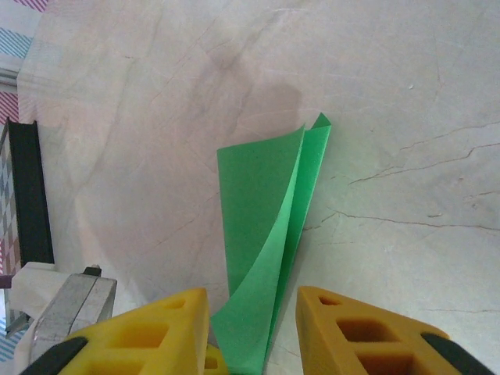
### Estimate the vertical offset, in the tool frame, from the end-effector axis to the paper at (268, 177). Use millimetres. Return JSON. Positive means up.
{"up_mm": 2}

### What's the lateral misalignment of the paper relative to the jaws (millimetres)? Return JSON. Positive means right.
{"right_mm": 10}

### How much more must the gripper move forward for its fingers to be level with the paper (millimetres)? Return JSON.
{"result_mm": 89}

